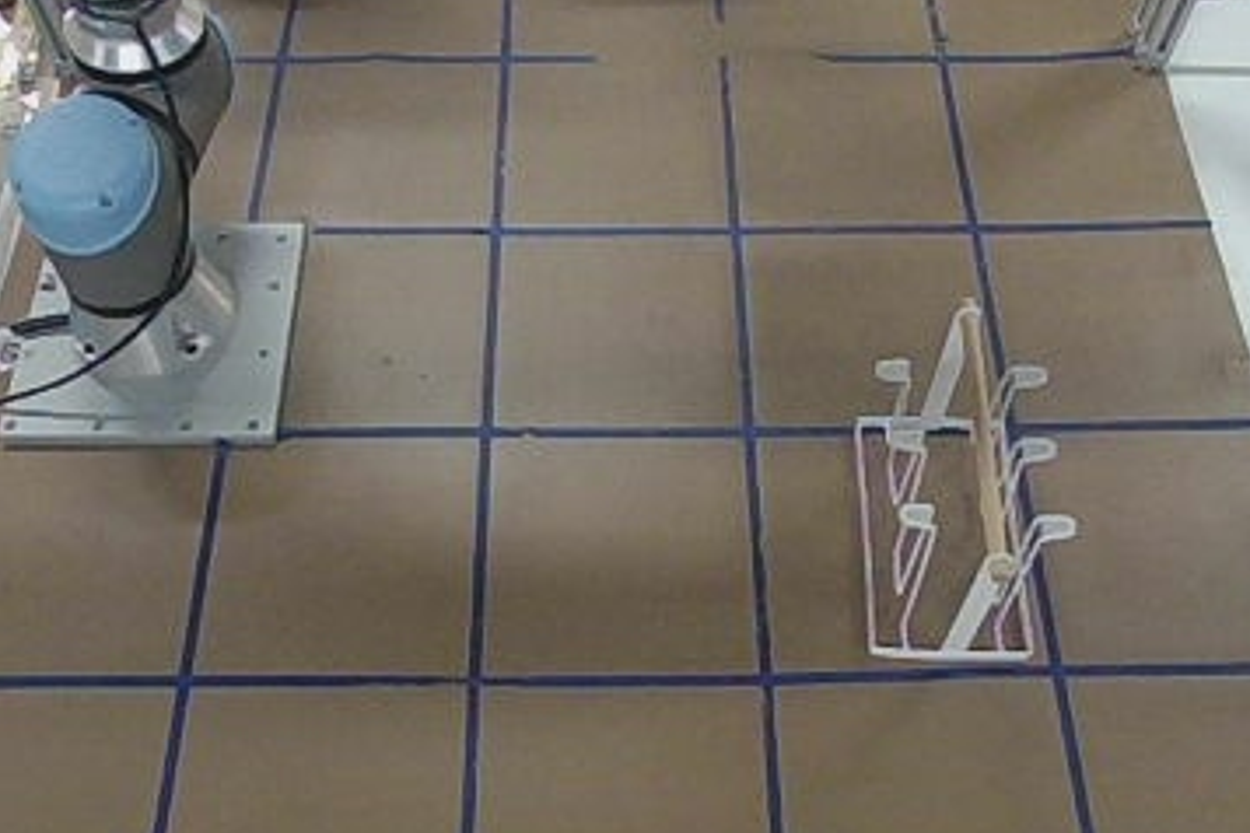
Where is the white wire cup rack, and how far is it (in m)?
(947, 554), 1.117 m
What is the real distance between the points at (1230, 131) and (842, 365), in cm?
61.8
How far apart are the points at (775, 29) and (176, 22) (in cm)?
67.6
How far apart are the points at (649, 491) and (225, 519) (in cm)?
37.6
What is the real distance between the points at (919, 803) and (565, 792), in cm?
27.7
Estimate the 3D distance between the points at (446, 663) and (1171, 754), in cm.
58.7
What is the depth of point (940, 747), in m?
1.031
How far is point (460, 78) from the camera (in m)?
1.406
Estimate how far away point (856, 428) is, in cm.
118.1
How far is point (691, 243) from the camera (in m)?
1.297
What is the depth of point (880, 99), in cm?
139.3
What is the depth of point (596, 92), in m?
1.398
